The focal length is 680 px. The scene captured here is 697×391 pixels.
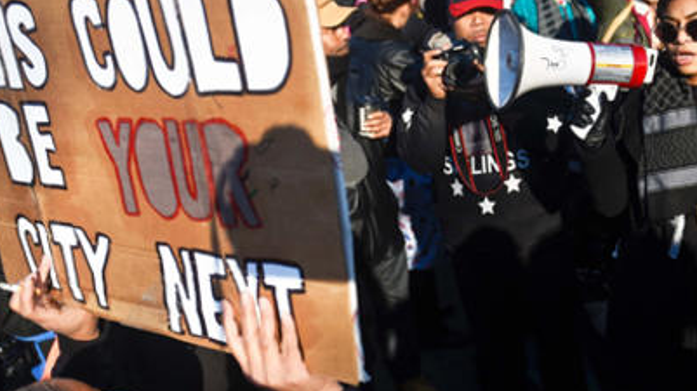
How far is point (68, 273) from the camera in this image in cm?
200

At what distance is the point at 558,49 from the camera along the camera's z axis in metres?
1.93

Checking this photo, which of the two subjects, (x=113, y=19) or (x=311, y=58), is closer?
(x=311, y=58)

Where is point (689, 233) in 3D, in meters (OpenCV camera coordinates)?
(1.12, 0.13, 2.18)

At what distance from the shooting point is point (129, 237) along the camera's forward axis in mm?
1804

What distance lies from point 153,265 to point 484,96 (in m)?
1.42

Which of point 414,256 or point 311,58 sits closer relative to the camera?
point 311,58

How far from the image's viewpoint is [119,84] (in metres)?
1.66

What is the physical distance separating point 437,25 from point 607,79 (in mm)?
4141

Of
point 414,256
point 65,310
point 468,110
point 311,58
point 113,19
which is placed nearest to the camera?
point 311,58

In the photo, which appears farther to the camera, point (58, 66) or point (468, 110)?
point (468, 110)

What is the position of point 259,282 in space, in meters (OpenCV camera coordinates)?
(-0.20, 0.20, 1.56)

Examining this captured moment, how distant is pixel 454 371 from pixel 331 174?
2.68 m

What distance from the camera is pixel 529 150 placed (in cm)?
259

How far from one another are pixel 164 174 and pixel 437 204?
1.49 metres

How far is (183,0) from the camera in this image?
1462 millimetres

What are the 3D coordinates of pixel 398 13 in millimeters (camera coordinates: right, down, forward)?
(274, -984, 3661)

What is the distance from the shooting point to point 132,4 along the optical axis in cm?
155

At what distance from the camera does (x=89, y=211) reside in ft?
6.14

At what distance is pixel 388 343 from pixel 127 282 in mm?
1941

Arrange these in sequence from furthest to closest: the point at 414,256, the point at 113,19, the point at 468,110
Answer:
the point at 414,256
the point at 468,110
the point at 113,19

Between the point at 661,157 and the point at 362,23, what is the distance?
207 centimetres

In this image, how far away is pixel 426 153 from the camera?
274 centimetres
